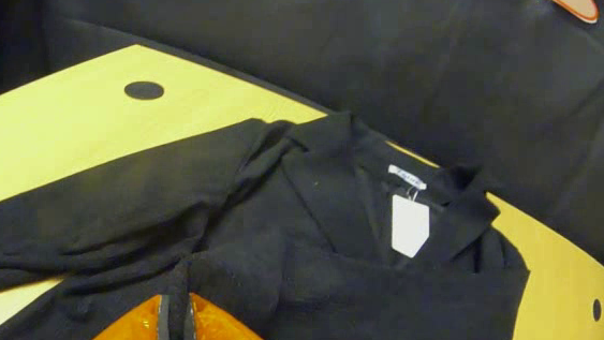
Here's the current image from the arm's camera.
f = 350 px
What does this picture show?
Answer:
The picture shows a black collared garment with a white tag laid out on a yellow table, with an orange gripper at the lower edge.
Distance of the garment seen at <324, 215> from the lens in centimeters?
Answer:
31.1 cm
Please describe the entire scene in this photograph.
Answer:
A black, long-sleeved garment with a wide collar lies spread out on a yellow surface, with a blank white tag attached near its neck label. Dark fabric-like material fills the background, and a small part of an orange and white object appears in the upper right corner. The orange fingers of a gripper are visible at the bottom edge, close to the garment.
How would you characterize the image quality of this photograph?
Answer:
The image is somewhat soft, with limited fine detail in the dark areas.
